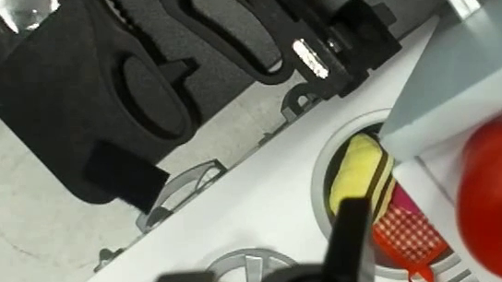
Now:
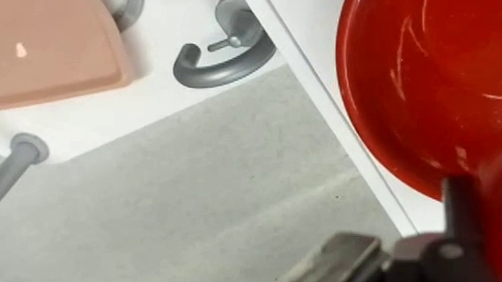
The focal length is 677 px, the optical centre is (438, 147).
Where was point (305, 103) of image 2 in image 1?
out of view
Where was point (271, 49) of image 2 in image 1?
out of view
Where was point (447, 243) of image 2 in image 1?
on the gripper
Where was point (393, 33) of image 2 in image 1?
out of view
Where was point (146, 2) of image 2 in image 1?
out of view
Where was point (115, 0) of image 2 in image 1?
out of view
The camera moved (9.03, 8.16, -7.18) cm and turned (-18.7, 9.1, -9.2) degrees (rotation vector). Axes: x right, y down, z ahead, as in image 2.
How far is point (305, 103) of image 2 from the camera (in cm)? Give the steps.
Match in image 1: out of view, so can't triangulate
Depth ≈ 131.3 cm
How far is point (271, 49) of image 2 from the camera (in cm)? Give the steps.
Match in image 1: out of view, so can't triangulate
Depth ≈ 60.3 cm
